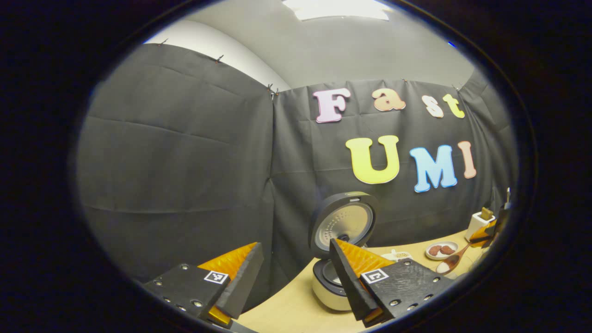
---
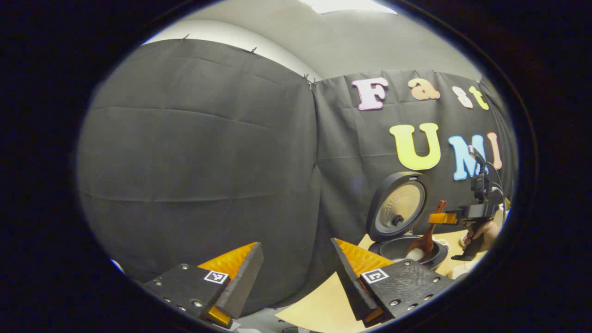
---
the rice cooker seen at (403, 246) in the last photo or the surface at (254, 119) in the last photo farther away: surface at (254, 119) in the last photo
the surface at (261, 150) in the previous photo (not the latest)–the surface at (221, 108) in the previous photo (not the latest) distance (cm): 42.1
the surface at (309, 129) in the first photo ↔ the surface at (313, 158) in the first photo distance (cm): 24.9
